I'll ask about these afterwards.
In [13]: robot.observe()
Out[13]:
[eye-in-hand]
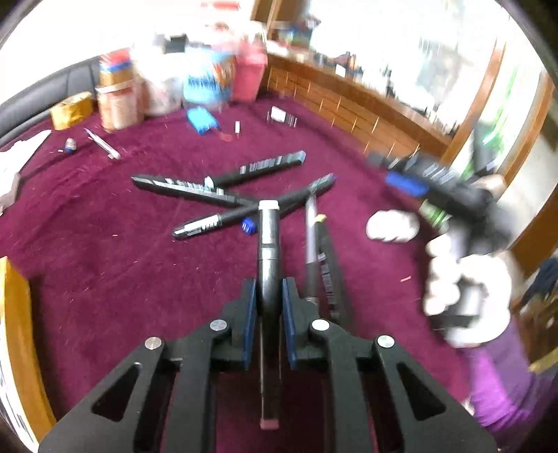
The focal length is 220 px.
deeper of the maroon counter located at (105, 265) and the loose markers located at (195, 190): The loose markers
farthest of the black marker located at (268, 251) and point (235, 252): Point (235, 252)
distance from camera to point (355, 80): 0.73 m
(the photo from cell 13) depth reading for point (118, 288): 0.14 m
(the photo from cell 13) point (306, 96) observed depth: 0.95 m
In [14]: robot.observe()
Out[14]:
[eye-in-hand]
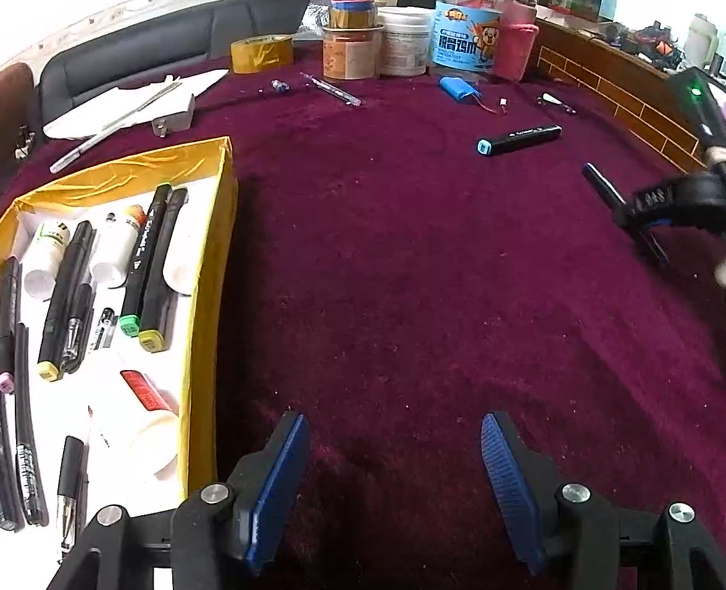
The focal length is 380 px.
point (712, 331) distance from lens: 0.20 m
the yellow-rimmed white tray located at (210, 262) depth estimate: 0.18 m
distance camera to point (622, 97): 0.83 m
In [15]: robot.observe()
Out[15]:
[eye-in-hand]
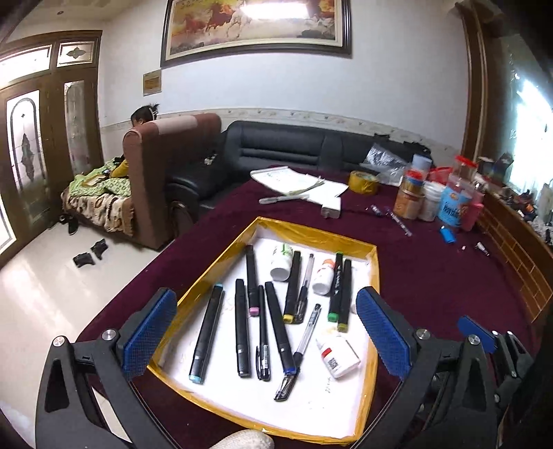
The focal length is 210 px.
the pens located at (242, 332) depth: 0.23 m
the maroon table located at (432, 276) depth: 0.32 m
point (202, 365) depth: 0.19 m
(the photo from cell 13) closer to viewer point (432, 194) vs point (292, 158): Point (432, 194)
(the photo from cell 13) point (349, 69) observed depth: 0.74 m
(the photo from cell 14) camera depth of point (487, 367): 0.18 m
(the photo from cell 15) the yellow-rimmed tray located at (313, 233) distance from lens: 0.37 m
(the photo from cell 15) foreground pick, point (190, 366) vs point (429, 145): Point (190, 366)
